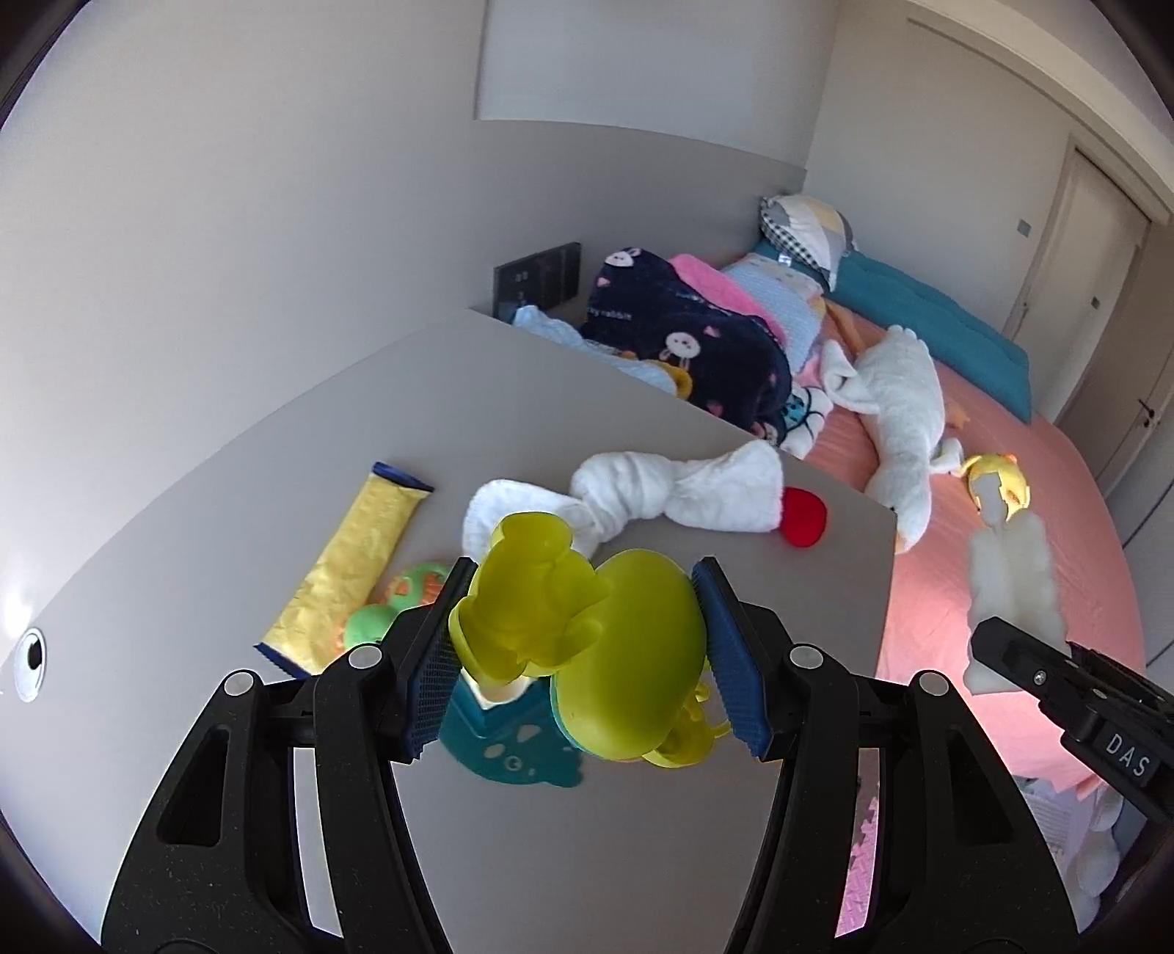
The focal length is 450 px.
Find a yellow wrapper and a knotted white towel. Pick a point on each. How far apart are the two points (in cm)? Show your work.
Yellow wrapper: pixel (356, 555), depth ≈ 21.9 cm
Knotted white towel: pixel (731, 492), depth ≈ 27.4 cm
Gap across the image ≈ 21.7 cm
Depth gap = 27.4 - 21.9 = 5.5 cm
Distance = √(gap across the image² + depth gap²) = √(21.7² + 5.5²) = 22.4 cm
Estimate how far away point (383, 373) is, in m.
0.371
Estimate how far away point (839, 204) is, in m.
2.057
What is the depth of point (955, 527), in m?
0.728
